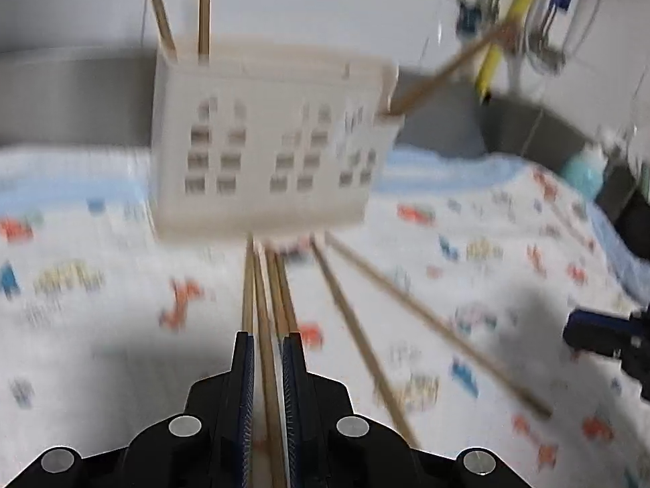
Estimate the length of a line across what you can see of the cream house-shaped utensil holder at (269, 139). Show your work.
Actual size ≈ 14.8 cm
Edge pixels: (276, 45), (276, 232)
Size in pixels = 232 - 45 = 187 px
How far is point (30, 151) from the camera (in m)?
0.31
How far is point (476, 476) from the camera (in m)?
0.06
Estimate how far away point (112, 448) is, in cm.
18.4
